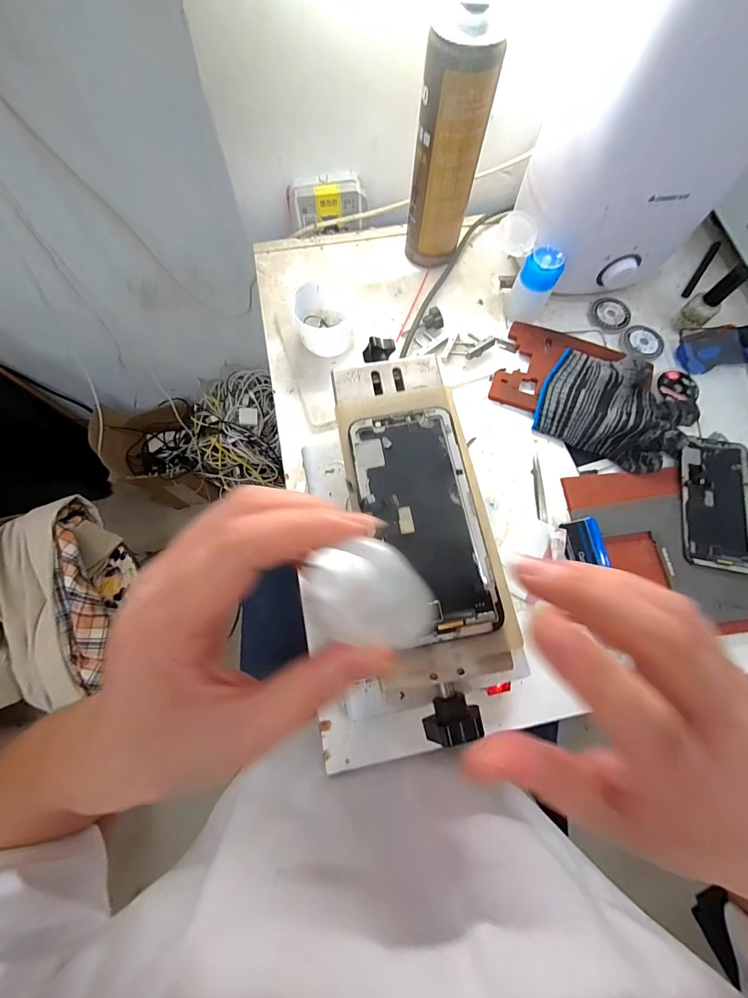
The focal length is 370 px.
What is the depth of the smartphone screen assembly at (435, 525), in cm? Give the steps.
Edge pixels: (392, 415), (452, 638)
Real size ≈ 13.9 cm
Size in the image = sqrt((452 - 392)^2 + (638 - 415)^2) = 231 px
Depth = focal length * real size / size in the image = 370 * 13.9 / 231 = 22.3 cm
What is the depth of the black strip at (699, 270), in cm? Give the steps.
Edge pixels: (719, 240), (682, 298)
Real size ≈ 8.9 cm
Size in the image = sqrt((719 - 682)^2 + (298 - 240)^2) = 69 px
Depth = focal length * real size / size in the image = 370 * 8.9 / 69 = 47.7 cm
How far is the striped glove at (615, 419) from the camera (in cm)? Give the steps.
Edge pixels: (542, 385), (684, 439)
Real size ≈ 16.5 cm
Size in the image = sqrt((684 - 542)^2 + (439 - 385)^2) = 152 px
Depth = focal length * real size / size in the image = 370 * 16.5 / 152 = 40.2 cm
